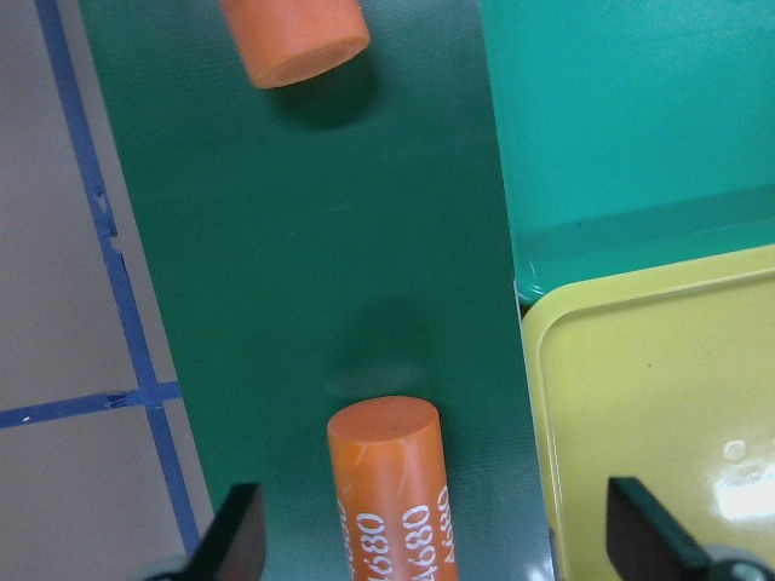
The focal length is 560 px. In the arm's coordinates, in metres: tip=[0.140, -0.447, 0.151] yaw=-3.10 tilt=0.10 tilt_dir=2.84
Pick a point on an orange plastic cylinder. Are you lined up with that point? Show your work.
Orange plastic cylinder: pixel (383, 438)
Going straight down, the gripper lands at: (408, 424)
Offset right in the image ≈ -0.010 m
Offset up in the image ≈ -0.002 m
Image right, in the arm's axes = (cos(yaw), sin(yaw)) = (cos(-3.10), sin(-3.10)) = (-0.999, -0.042)
Image up, in the arm's axes = (-sin(yaw), cos(yaw)) = (0.042, -0.999)
Move = offset right × image right + offset up × image up = -0.010 × (-0.999, -0.042) + (-0.002) × (0.042, -0.999) = (0.010, 0.002) m
Target = tip + move = (0.140, -0.447) + (0.010, 0.002) = (0.150, -0.445) m
Distance to move = √(0.010² + 0.002²) = 0.010 m
Lined up (within 0.02 m)? 0.010 < 0.02, so yes
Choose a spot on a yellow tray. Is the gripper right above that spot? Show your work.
Yellow tray: pixel (652, 362)
Going straight down, the gripper lands at: (408, 424)
Offset right in the image ≈ 0.157 m
Offset up in the image ≈ -0.012 m (measured parallel to the ground, though from here the point appears above the landing spot)
Image right, in the arm's axes = (cos(yaw), sin(yaw)) = (cos(-3.10), sin(-3.10)) = (-0.999, -0.042)
Image up, in the arm's axes = (-sin(yaw), cos(yaw)) = (0.042, -0.999)
Move = offset right × image right + offset up × image up = 0.157 × (-0.999, -0.042) + (-0.012) × (0.042, -0.999) = (-0.157, 0.005) m
Target = tip + move = (0.140, -0.447) + (-0.157, 0.005) = (-0.017, -0.442) m
Distance to move = √((-0.157)² + 0.005²) = 0.157 m
Lined up (within 0.02 m)? 0.157 ≥ 0.02, so no
